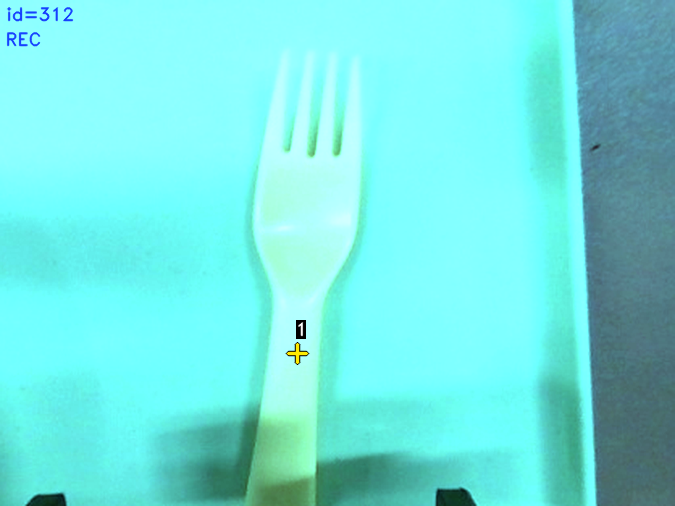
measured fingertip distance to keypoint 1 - 4.3 cm
